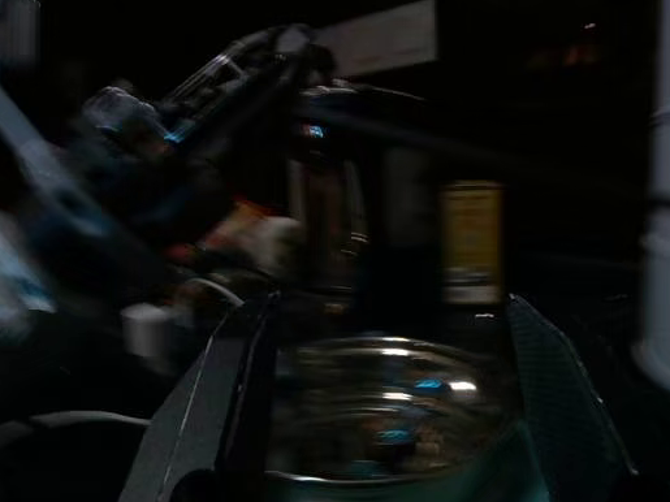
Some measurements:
The 3D distance between the spot at pixel (293, 444) and the spot at pixel (260, 468) comes to 11 inches.
Of the spot at pixel (346, 273) and the spot at pixel (535, 418), the camera is closer to the spot at pixel (535, 418).
Relative to the camera, the spot at pixel (449, 212) sits at a depth of 24 inches.
The estimated depth of the spot at pixel (168, 317) from the camera is 16 inches.
Relative to the camera, the spot at pixel (658, 422) sits at a depth of 3 inches.
The camera is separated from the spot at pixel (260, 468) by 3 inches.
